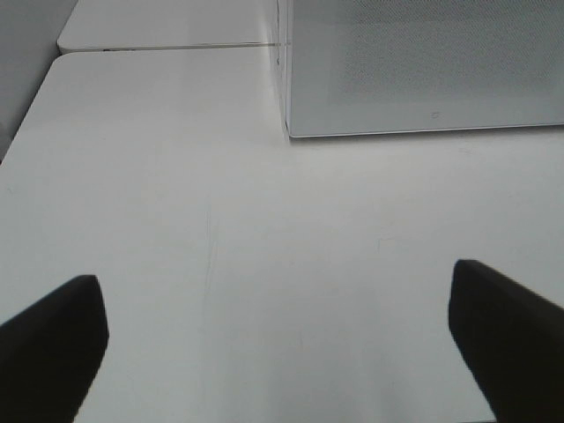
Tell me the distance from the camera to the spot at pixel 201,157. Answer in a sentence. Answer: Its depth is about 516 millimetres.
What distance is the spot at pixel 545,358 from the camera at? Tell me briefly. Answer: About 83 millimetres from the camera.
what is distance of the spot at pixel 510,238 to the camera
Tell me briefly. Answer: Roughly 431 millimetres.
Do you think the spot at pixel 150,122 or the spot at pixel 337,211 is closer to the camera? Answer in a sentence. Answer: It's the spot at pixel 337,211.
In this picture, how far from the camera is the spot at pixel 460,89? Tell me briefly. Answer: Close to 481 millimetres.
